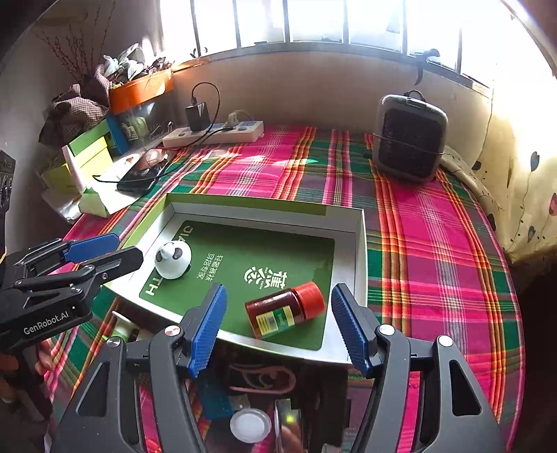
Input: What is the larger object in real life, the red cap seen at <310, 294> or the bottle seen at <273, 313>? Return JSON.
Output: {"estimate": "bottle"}
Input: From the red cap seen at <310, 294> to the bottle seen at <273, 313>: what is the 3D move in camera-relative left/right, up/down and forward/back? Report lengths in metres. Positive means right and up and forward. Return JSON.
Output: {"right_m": -0.026, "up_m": -0.011, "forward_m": -0.008}
